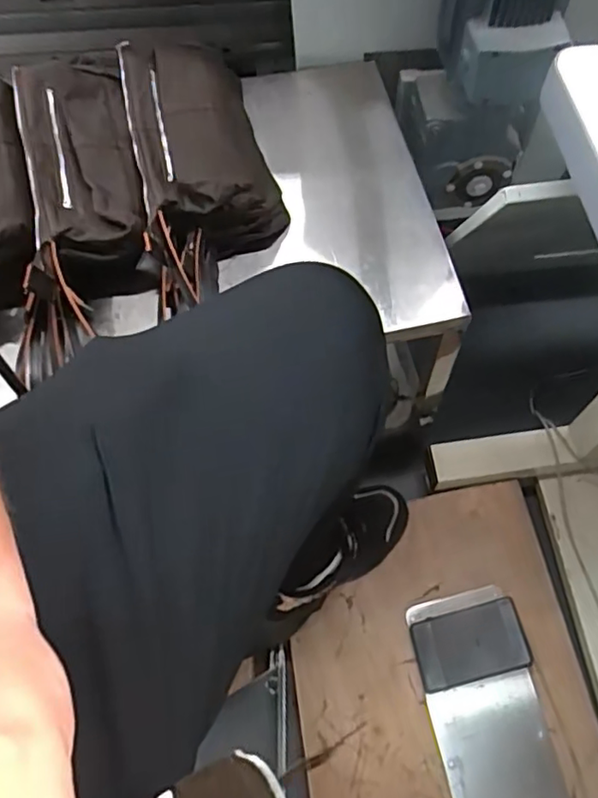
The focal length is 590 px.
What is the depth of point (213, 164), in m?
0.628
